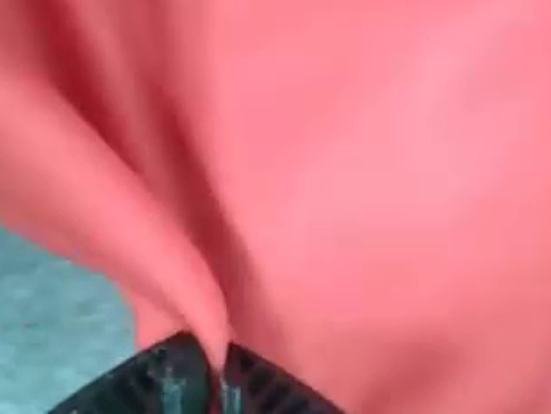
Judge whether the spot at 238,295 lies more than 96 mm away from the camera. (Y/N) Y
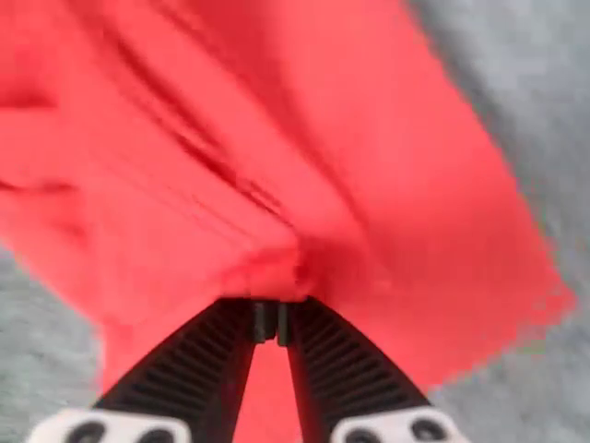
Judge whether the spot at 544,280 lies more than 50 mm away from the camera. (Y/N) Y
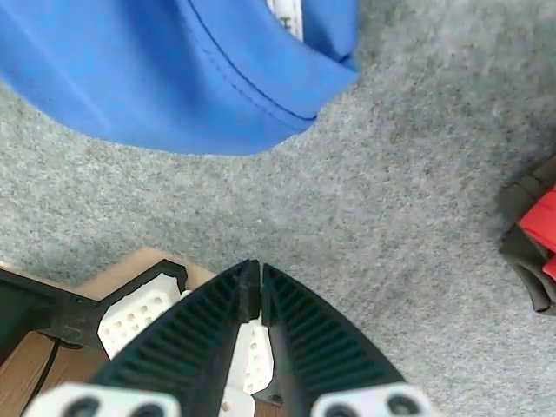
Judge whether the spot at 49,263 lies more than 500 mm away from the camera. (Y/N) N
